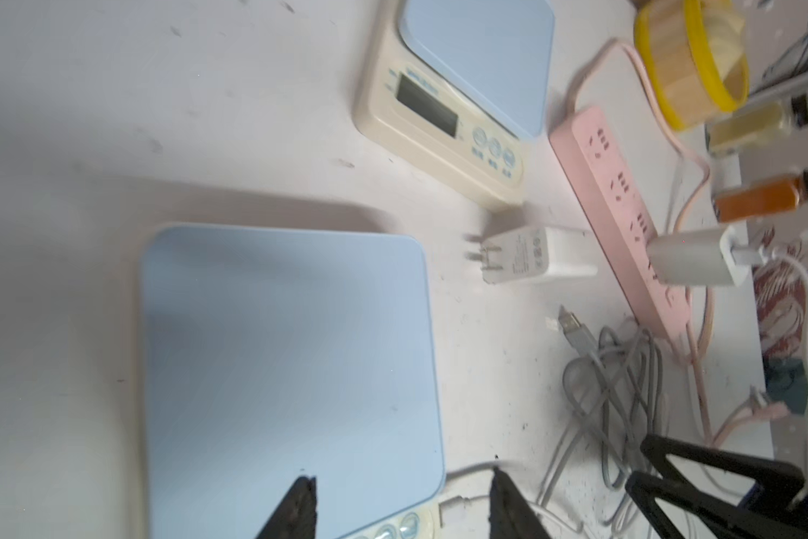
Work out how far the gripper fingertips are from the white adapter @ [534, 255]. 6.8 in.
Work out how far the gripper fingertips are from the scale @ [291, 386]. 2.8 in.
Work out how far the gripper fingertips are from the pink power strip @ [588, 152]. 12.4 in.
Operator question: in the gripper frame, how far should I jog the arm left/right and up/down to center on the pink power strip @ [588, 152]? 6.5 in right / 1.6 in up.
